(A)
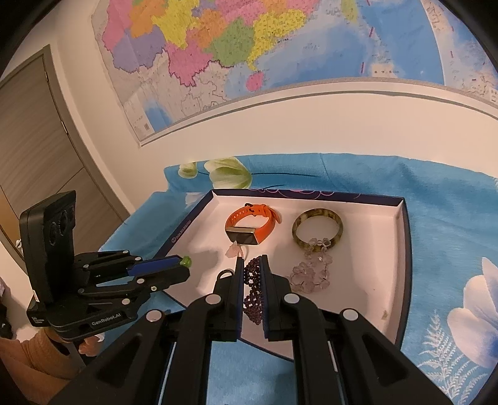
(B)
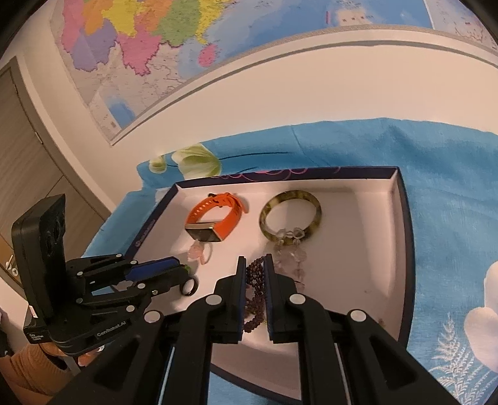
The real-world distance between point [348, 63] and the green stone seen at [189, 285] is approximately 285 millimetres.
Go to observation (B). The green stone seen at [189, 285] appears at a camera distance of 180 millimetres.
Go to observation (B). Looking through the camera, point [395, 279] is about 104 millimetres away.
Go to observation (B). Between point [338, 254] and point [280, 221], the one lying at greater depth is point [280, 221].
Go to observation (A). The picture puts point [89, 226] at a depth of 917 millimetres.
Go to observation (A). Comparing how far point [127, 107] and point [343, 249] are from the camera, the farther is point [127, 107].
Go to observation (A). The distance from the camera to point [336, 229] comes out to 207 millimetres.
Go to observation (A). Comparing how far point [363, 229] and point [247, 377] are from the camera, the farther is point [363, 229].
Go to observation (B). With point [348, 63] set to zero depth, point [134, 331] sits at -100 millimetres.
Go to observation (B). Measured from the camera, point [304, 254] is 150 millimetres away.
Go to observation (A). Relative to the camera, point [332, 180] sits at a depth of 259 millimetres.
